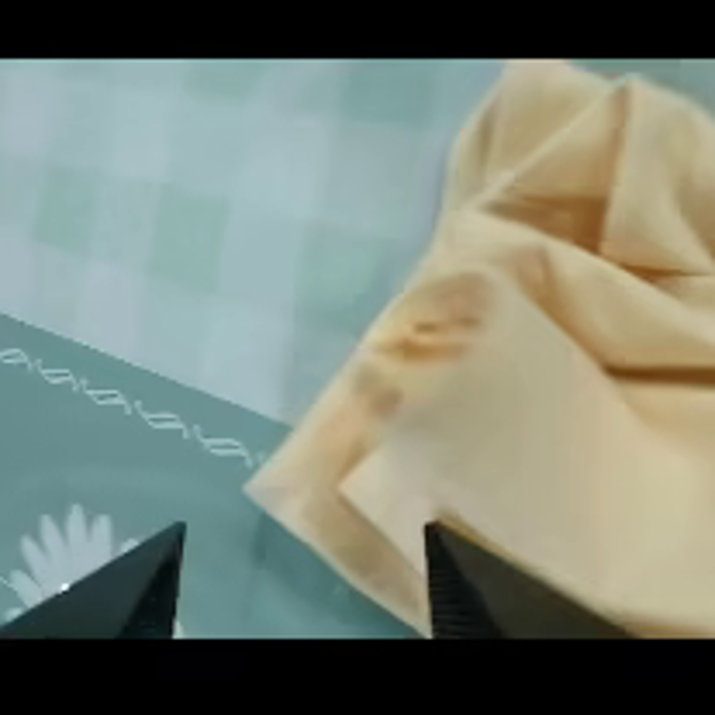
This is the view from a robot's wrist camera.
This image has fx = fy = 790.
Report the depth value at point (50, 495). Around 393 millimeters
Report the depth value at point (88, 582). Around 149 millimeters
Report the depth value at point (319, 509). Around 309 millimeters
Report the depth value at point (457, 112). Around 285 millimeters
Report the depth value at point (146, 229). Around 362 millimeters
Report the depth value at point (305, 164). Around 316 millimeters
